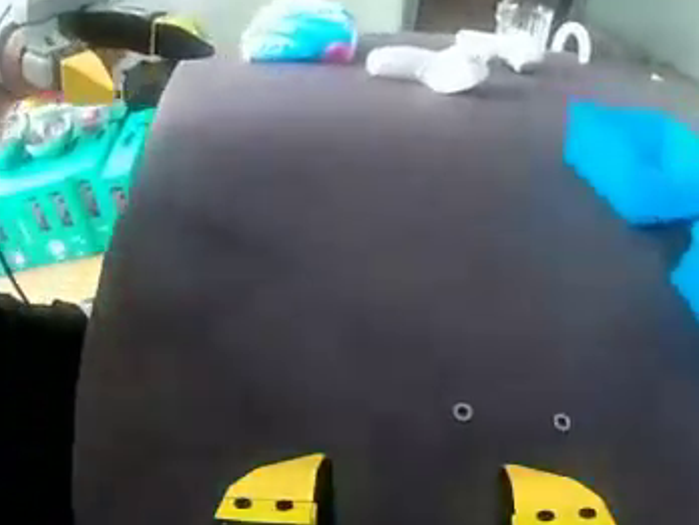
Estimate the camera's range to the surface at (103, 153). Measure in centimetres. Leave out the unit. 111.5
farther from camera: the surface at (410, 453) or the surface at (177, 101)? surface at (177, 101)
Is the surface at (101, 135) in front of the surface at (398, 463), as seen from the camera? Yes or no? No.
If I'm looking through this camera, how far away is the surface at (479, 411)? Measure in centimetres. Leave out the unit. 18.9
Range to the surface at (354, 147)? Measure in centimetres. Leave out the unit. 34.6
